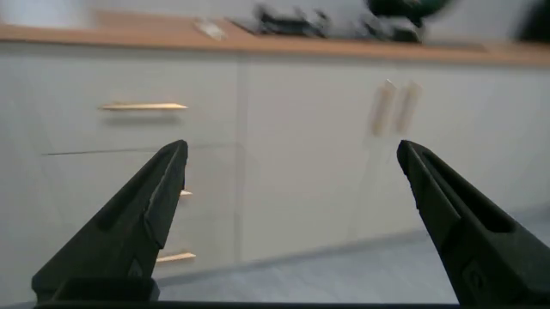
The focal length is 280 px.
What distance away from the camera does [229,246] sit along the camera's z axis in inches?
36.70

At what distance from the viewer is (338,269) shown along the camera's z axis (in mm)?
1040

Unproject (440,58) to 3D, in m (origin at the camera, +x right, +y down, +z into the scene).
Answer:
(0.444, -0.249, 0.743)

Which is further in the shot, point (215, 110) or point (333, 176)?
point (333, 176)

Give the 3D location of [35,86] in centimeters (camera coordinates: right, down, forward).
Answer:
(-43.7, -12.2, 51.6)

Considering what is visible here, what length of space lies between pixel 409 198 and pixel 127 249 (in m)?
1.162

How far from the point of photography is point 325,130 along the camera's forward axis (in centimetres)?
79.1

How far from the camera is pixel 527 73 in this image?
883mm

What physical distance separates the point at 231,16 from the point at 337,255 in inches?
40.00

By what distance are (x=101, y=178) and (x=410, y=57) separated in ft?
2.671

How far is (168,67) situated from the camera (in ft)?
1.872

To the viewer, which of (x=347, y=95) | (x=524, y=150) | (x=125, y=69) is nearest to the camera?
(x=125, y=69)

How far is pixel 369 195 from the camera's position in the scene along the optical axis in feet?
3.299

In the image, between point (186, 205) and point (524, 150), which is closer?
point (186, 205)

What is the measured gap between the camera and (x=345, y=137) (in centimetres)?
82.5

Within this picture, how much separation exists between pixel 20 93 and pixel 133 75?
19.7 cm

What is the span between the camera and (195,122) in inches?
25.84

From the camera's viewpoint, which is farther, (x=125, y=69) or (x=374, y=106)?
(x=374, y=106)

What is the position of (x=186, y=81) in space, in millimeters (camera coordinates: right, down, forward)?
(-185, -150, 598)

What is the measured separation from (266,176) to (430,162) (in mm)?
715

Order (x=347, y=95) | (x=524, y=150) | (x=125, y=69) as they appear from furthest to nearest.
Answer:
(x=524, y=150), (x=347, y=95), (x=125, y=69)

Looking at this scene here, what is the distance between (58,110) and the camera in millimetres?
550

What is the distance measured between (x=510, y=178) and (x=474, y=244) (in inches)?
59.06
